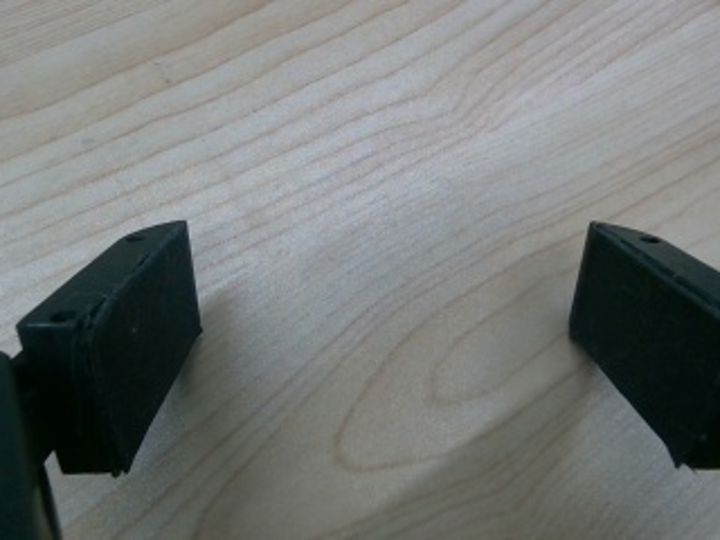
1. What depth would a depth sensor at the camera report for the spot at pixel (460, 318)? Use cm.
About 10.2 cm.
2. What distance is the spot at pixel (158, 190) from the camera at? Use cm.
About 11.2 cm.
3. Give an estimate of the distance between the spot at pixel (390, 280) and the spot at pixel (158, 190). Use cm.
About 5.7 cm.
4. Judging from the image, how far is the spot at pixel (460, 318) from the spot at pixel (311, 505)? Use cm.
About 4.6 cm.
5. What's the camera depth reading for the spot at pixel (345, 300)? Use cm.
About 10.2 cm.
6. From the camera's point of view, which is nearer: the spot at pixel (311, 505) or the spot at pixel (268, 246)?
The spot at pixel (311, 505).
